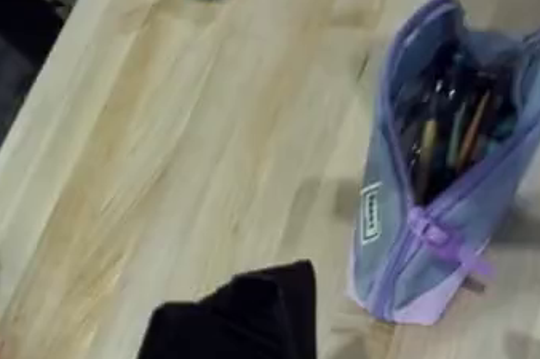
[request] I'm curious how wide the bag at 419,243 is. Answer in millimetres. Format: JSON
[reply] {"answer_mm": 100}
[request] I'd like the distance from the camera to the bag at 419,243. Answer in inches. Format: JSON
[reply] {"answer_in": 13.7}
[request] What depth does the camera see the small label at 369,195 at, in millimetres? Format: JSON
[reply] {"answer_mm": 396}
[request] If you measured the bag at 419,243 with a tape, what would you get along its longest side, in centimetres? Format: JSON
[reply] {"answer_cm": 22.0}
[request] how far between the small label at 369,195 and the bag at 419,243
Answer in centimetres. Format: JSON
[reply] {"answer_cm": 6.4}
